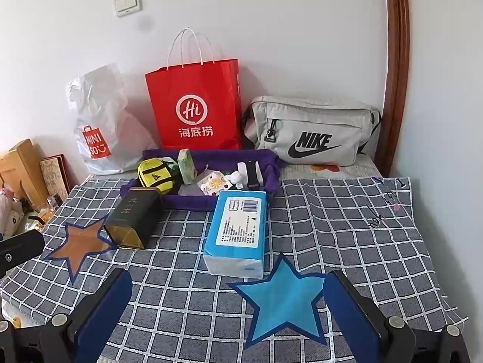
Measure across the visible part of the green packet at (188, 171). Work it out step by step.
Physical span ≈ 8.8 cm
Endpoints: (182, 150), (192, 184)
Apparent span = √((192 − 182)² + (184 − 150)²) = 35 px
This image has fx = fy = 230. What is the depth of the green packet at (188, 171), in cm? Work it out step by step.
Distance = focal length × physical span ÷ apparent span = 230 × 8.8 ÷ 35 = 57.8 cm
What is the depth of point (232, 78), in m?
0.539
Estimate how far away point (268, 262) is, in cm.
38.8
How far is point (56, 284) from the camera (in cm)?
36.3
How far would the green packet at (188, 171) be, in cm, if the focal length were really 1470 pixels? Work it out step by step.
Distance = focal length × physical span ÷ apparent span = 1470 × 8.8 ÷ 35 = 369.6 cm
